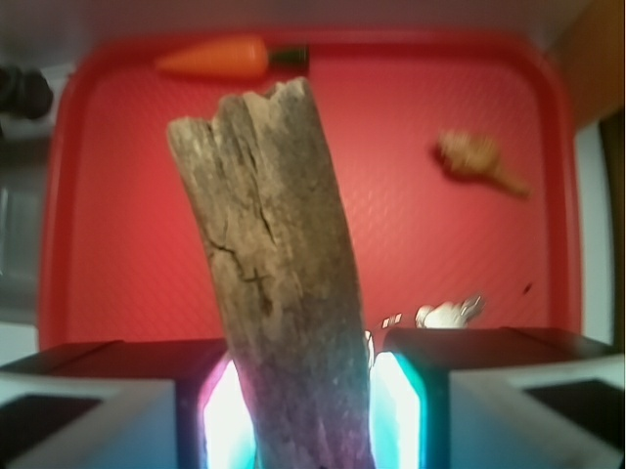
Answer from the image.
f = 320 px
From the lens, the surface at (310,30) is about 10 inches away.
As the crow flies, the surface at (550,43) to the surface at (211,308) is 14 inches.
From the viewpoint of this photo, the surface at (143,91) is 11 inches away.
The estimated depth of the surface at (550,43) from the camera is 9 inches.
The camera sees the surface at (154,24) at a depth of 10 inches.
